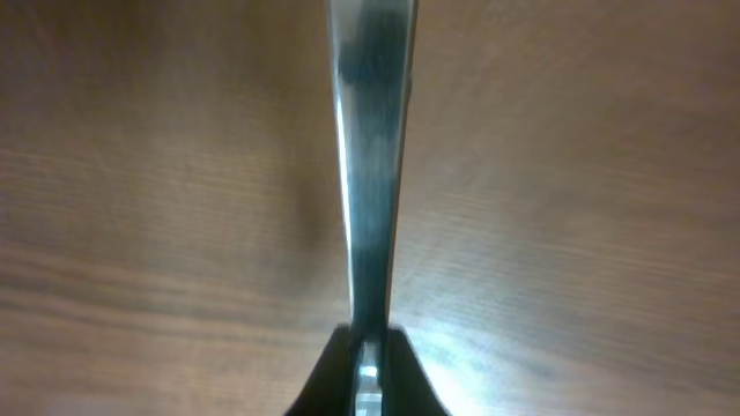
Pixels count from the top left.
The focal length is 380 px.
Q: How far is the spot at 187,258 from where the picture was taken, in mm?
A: About 147 millimetres
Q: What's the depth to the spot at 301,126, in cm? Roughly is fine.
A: About 14 centimetres
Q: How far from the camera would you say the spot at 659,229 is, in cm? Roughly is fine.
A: About 16 centimetres
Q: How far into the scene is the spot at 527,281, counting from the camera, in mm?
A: About 161 millimetres
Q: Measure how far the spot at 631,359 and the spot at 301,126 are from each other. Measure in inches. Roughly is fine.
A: About 7 inches
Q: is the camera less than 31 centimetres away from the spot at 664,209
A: Yes
